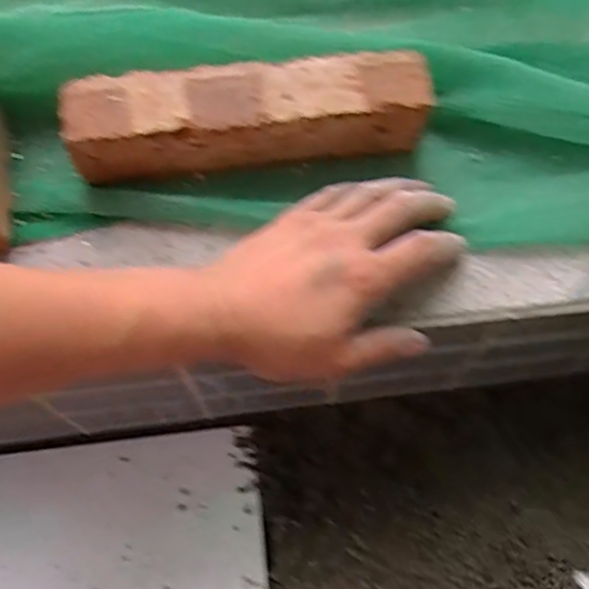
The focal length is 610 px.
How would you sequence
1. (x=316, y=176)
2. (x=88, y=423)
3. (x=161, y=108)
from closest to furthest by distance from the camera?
(x=161, y=108) → (x=316, y=176) → (x=88, y=423)

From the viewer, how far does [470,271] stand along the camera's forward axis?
1.237 ft

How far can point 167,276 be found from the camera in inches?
12.27

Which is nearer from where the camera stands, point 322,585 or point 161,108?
point 161,108

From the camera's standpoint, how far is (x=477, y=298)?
371mm

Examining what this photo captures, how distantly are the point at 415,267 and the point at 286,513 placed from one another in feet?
0.788

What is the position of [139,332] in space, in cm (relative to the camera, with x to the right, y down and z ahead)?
(-7.4, 1.8, 29.1)

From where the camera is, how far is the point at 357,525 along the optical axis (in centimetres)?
47.3

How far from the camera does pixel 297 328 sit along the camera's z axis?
320 mm

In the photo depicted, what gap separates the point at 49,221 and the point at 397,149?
23.0 centimetres

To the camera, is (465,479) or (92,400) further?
(465,479)

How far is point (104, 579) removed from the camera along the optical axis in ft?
1.498

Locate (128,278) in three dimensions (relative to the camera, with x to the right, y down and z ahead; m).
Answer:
(-0.080, -0.008, 0.296)

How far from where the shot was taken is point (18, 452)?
0.492 m

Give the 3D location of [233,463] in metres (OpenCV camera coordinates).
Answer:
(-0.049, 0.135, 0.489)

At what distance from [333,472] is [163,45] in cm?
35.8

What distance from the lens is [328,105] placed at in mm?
373

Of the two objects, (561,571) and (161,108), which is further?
(561,571)

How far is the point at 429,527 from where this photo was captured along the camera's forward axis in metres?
0.475

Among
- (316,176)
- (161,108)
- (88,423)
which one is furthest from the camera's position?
(88,423)

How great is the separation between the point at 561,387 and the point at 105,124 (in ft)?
1.344

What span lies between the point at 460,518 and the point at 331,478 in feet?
0.342

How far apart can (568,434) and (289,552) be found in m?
0.243
